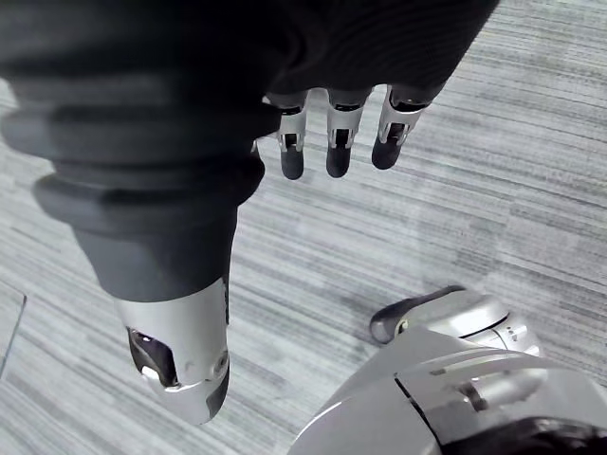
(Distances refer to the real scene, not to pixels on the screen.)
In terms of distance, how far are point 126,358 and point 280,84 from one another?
32.38 inches

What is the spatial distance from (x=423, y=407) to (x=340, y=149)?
0.144 m

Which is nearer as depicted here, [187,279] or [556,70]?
[187,279]

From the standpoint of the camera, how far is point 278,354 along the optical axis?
0.607 m

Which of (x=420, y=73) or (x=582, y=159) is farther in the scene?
(x=582, y=159)

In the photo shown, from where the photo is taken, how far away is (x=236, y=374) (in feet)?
2.065

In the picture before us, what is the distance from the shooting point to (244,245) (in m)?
0.644

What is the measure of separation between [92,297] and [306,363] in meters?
0.583

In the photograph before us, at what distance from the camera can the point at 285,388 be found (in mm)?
601

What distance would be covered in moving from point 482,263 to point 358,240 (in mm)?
228

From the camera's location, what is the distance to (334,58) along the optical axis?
0.067 metres

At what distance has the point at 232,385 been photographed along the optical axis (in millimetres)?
629

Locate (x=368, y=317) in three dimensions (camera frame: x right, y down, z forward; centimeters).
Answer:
(14.6, 15.7, 57.6)

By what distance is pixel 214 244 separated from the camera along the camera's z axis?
6.1 cm

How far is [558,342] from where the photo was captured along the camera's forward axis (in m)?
0.496

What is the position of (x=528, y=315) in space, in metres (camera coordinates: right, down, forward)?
(0.416, 0.136, 0.510)

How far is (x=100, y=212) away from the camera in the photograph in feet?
0.168

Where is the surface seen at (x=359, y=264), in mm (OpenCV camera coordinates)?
(131, 53, 584)

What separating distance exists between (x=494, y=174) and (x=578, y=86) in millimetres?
222

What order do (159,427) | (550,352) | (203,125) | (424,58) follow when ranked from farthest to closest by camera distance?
(159,427), (550,352), (424,58), (203,125)

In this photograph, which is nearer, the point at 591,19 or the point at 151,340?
the point at 151,340

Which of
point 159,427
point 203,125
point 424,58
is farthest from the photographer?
point 159,427

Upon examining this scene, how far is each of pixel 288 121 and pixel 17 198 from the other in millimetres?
1039
